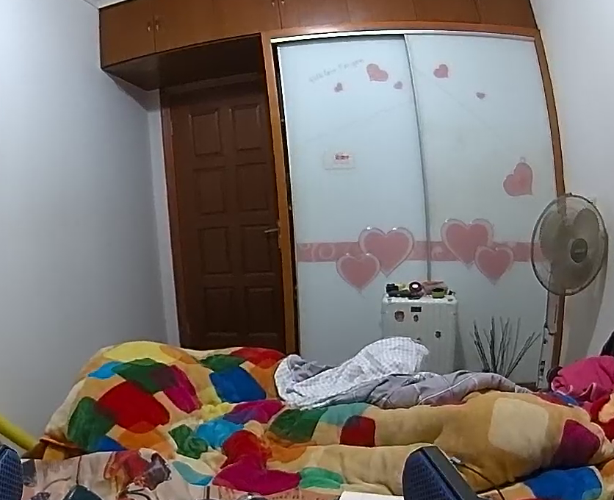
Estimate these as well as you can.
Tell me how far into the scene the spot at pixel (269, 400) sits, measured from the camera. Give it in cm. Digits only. 115.3
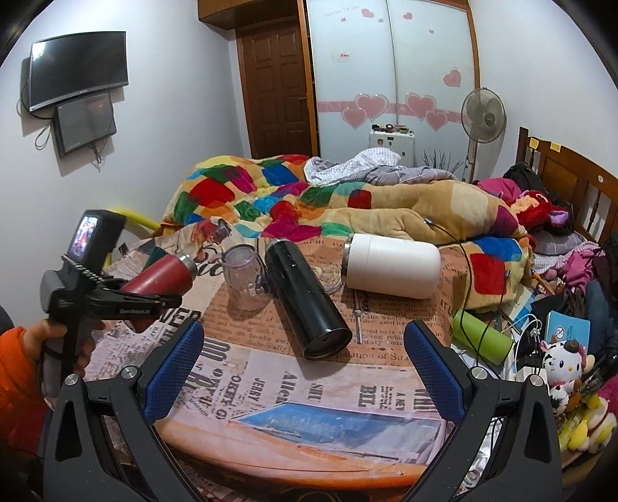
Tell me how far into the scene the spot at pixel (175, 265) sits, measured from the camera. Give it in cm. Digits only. 28.5
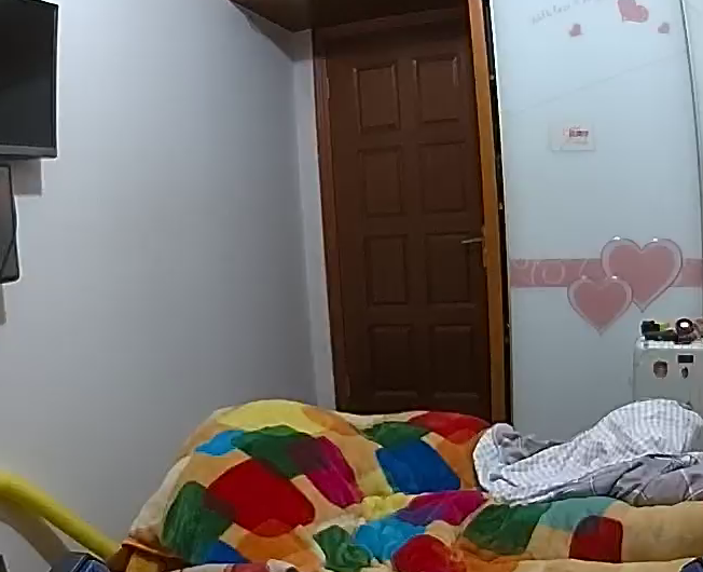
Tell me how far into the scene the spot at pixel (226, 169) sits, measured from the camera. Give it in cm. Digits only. 266.1
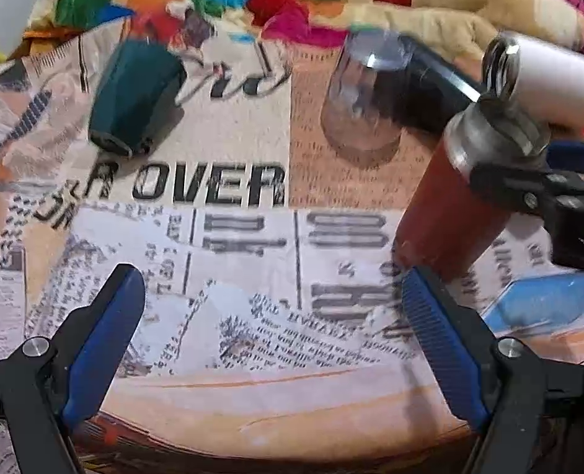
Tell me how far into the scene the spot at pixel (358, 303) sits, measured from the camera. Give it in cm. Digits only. 24.7
